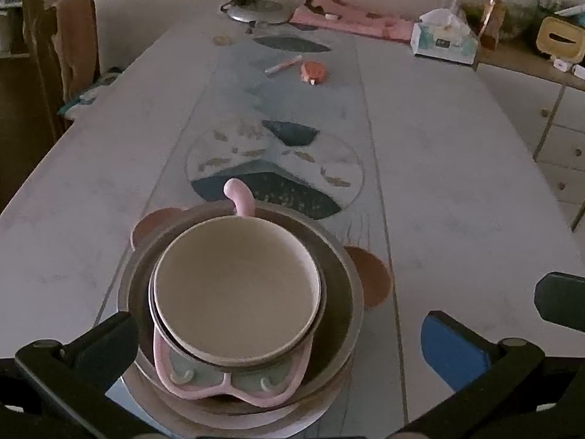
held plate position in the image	no held plate visible
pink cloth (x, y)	(356, 17)
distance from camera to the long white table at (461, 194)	60.5 centimeters
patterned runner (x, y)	(285, 147)
